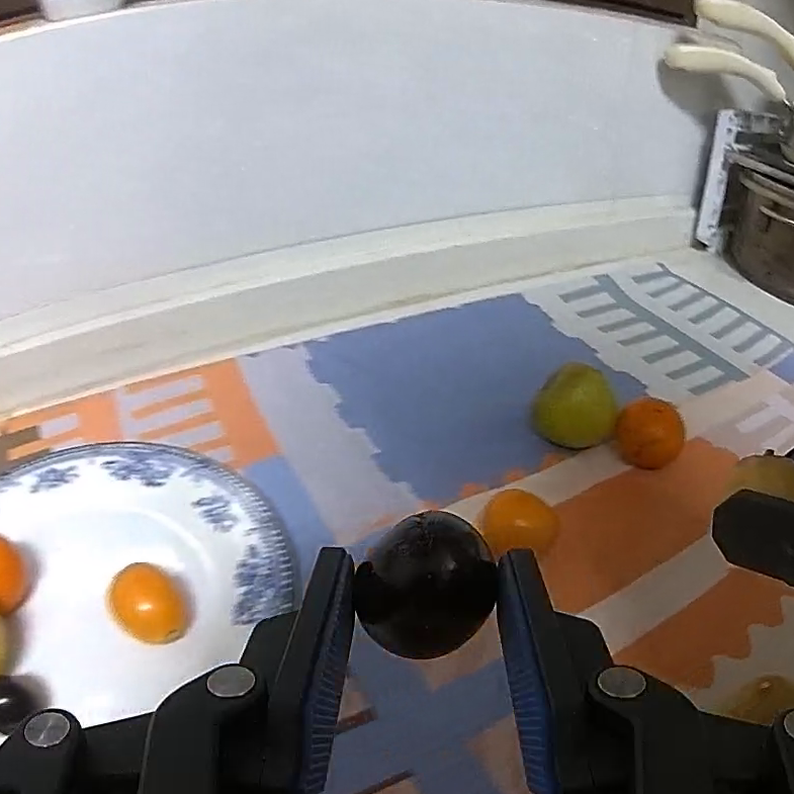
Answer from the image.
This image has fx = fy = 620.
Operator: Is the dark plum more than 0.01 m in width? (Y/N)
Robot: Y
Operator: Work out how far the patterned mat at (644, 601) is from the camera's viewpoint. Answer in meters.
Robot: Around 0.262 m.
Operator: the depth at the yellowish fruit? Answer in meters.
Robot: Maybe 0.142 m.
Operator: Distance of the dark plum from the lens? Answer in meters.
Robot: It's 0.106 m away.
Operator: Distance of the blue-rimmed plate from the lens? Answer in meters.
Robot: Close to 0.298 m.
